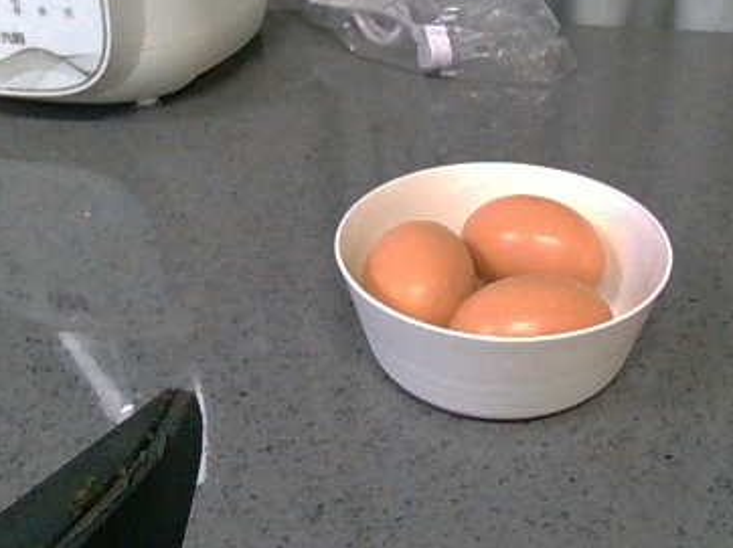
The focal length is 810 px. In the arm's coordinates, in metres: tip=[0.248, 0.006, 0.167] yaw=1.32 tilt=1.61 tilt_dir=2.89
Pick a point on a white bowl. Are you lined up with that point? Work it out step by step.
White bowl: at (489, 360)
Going straight down, the gripper lands: below the image
Offset right in the image ~ 0.003 m
Offset up in the image ~ 0.118 m
Image right, in the arm's axes = (cos(yaw), sin(yaw)) = (cos(1.32), sin(1.32)) = (0.248, 0.969)
Image up, in the arm's axes = (-sin(yaw), cos(yaw)) = (-0.969, 0.248)
Move = offset right * image right + offset up * image up = 0.003 * (0.248, 0.969) + 0.118 * (-0.969, 0.248) = (-0.114, 0.032) m
Target = tip + move = (0.248, 0.006) + (-0.114, 0.032) = (0.134, 0.038) m
Distance to move = sqrt((-0.114)**2 + 0.032**2) = 0.118 m
Lined up (within 0.02 m)? 0.118 >= 0.02, so no
